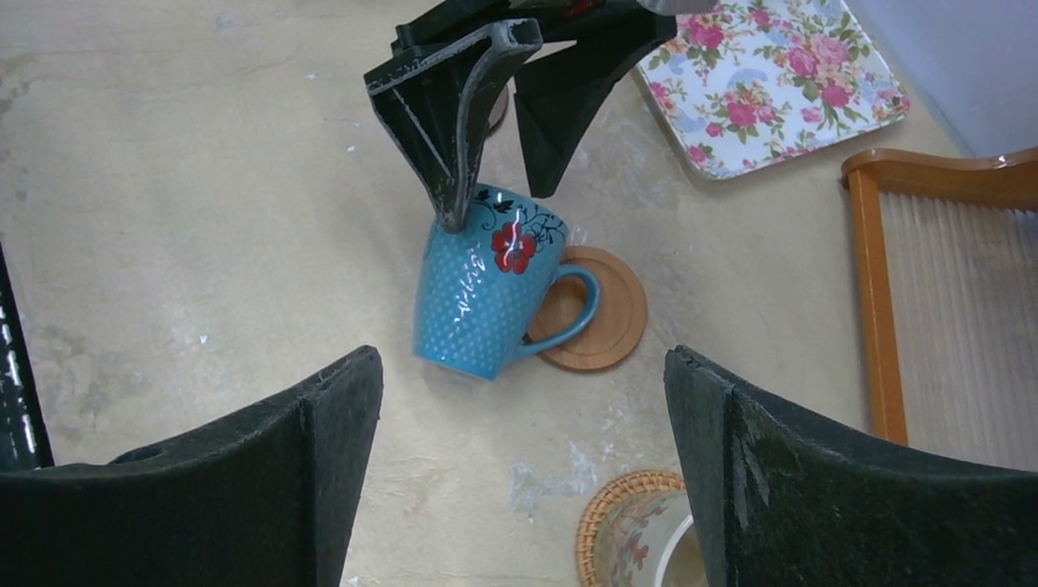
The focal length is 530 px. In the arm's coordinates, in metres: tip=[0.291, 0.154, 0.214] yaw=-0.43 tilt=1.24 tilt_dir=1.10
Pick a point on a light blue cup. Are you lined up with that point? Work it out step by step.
Light blue cup: pixel (491, 269)
Going straight down, the gripper lands at: (497, 432)
Gap right in the picture ≈ -0.007 m
Gap up in the picture ≈ 0.079 m
Picture right, in the arm's axes = (cos(yaw), sin(yaw)) = (cos(-0.43), sin(-0.43)) = (0.909, -0.417)
Picture up, in the arm's axes = (-sin(yaw), cos(yaw)) = (0.417, 0.909)
Move = gap right × picture right + gap up × picture up = -0.007 × (0.909, -0.417) + 0.079 × (0.417, 0.909) = (0.027, 0.075) m
New position = tip + move = (0.291, 0.154) + (0.027, 0.075) = (0.318, 0.229) m
Distance to move = √(0.027² + 0.075²) = 0.080 m
Lined up (within 0.02 m)? 0.080 ≥ 0.02, so no
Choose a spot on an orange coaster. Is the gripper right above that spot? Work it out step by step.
Orange coaster: pixel (600, 347)
Going straight down, the gripper lands at: (497, 432)
Gap right in the picture ≈ 0.069 m
Gap up in the picture ≈ 0.055 m
Picture right, in the arm's axes = (cos(yaw), sin(yaw)) = (cos(-0.43), sin(-0.43)) = (0.909, -0.417)
Picture up, in the arm's axes = (-sin(yaw), cos(yaw)) = (0.417, 0.909)
Move = gap right × picture right + gap up × picture up = 0.069 × (0.909, -0.417) + 0.055 × (0.417, 0.909) = (0.086, 0.021) m
New position = tip + move = (0.291, 0.154) + (0.086, 0.021) = (0.377, 0.175) m
Distance to move = √(0.086² + 0.021²) = 0.089 m
Lined up (within 0.02 m)? 0.089 ≥ 0.02, so no
